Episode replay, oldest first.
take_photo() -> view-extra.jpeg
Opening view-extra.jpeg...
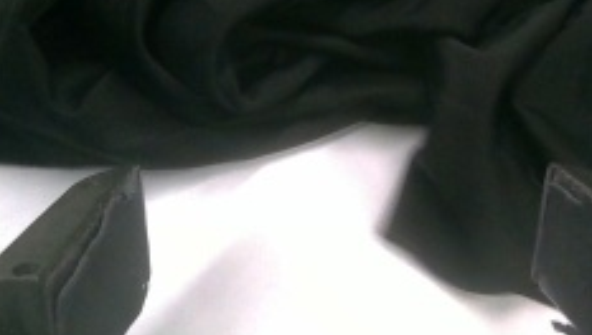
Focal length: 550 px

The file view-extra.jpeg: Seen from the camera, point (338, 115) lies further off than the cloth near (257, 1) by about 3.5 cm.
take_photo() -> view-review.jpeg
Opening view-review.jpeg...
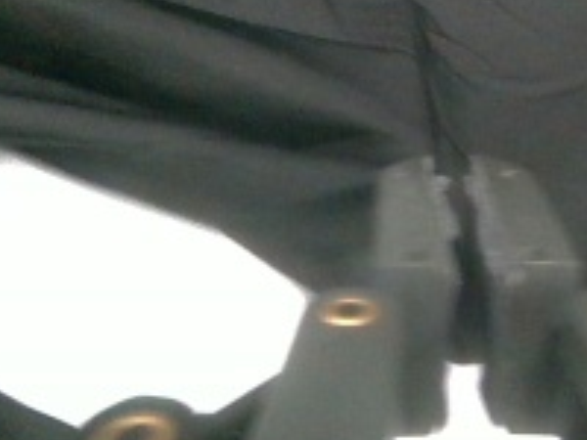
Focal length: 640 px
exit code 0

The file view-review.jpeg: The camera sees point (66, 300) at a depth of 10.8 cm.
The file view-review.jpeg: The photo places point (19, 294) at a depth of 10.7 cm.
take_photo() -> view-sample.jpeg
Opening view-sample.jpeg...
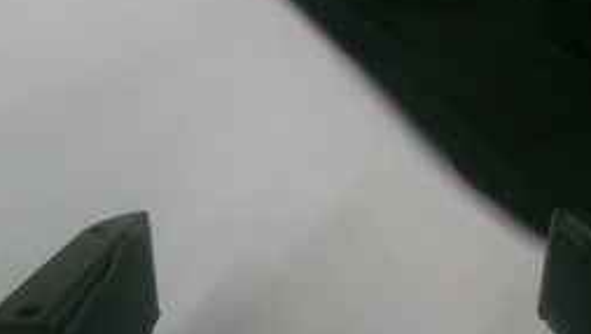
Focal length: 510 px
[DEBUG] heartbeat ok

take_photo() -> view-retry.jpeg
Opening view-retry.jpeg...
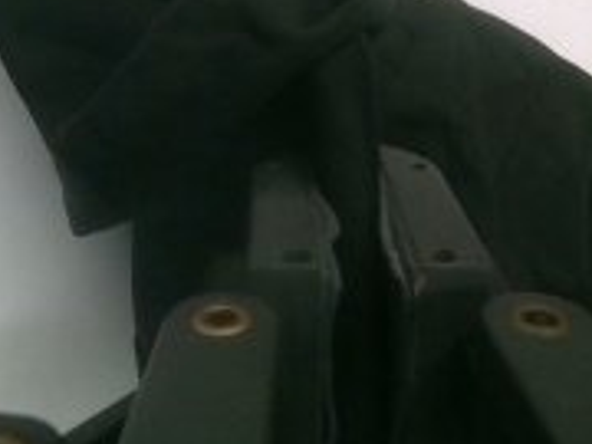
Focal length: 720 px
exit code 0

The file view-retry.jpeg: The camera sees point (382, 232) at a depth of 9.3 cm.
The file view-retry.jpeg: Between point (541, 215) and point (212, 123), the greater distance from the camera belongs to point (541, 215).
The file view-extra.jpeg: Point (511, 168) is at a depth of 16.4 cm.
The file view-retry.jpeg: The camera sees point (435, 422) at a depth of 8.2 cm.
